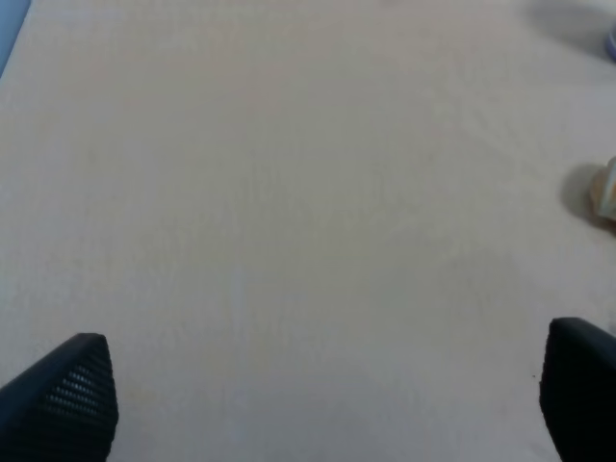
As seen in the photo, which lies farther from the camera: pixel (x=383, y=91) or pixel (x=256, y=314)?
pixel (x=383, y=91)
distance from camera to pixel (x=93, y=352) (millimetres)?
110 mm
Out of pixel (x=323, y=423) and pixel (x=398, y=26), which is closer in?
pixel (x=323, y=423)
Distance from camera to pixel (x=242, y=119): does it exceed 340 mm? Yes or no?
yes
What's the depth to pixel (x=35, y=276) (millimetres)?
402 mm
